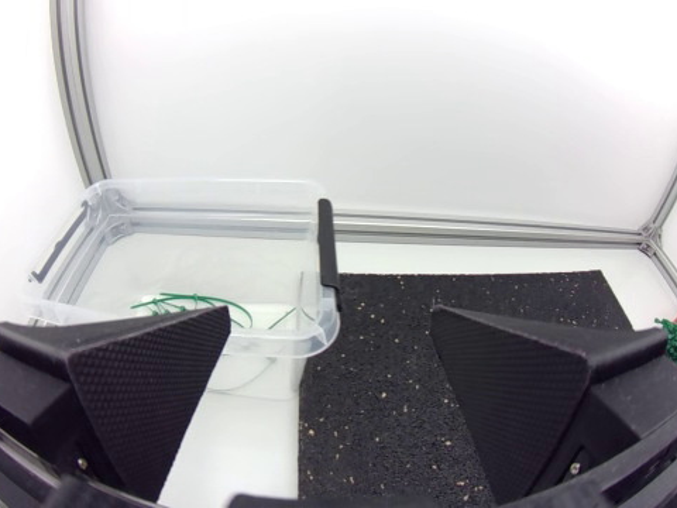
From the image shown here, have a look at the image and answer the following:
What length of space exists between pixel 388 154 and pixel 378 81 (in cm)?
11.8

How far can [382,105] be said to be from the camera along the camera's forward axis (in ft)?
1.372

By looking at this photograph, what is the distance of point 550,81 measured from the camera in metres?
0.379

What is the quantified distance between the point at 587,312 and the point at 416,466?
0.401 metres

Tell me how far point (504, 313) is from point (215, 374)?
0.396 meters

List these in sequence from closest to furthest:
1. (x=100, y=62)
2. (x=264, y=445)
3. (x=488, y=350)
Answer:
(x=488, y=350) → (x=264, y=445) → (x=100, y=62)

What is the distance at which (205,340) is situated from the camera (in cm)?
8.8

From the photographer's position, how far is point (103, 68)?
1.075ft

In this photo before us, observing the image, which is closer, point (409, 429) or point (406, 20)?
point (409, 429)

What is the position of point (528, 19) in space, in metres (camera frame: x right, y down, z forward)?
(0.286, -0.337, 0.313)

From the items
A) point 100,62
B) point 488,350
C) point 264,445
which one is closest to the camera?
point 488,350

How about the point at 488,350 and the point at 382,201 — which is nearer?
the point at 488,350

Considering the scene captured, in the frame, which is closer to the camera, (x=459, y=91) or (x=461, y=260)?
(x=459, y=91)

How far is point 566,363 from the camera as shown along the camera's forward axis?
0.153ft

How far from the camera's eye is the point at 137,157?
44.0cm

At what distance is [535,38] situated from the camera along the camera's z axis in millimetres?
333

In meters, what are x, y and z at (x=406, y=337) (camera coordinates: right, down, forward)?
(0.085, 0.105, 0.384)

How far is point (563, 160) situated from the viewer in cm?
48.1

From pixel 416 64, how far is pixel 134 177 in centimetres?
49.1

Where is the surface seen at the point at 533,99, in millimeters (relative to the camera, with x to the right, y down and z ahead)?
(321, -243, 404)

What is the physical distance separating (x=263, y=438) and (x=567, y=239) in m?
0.667

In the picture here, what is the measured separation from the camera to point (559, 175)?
0.506 m

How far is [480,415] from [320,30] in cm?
42.9
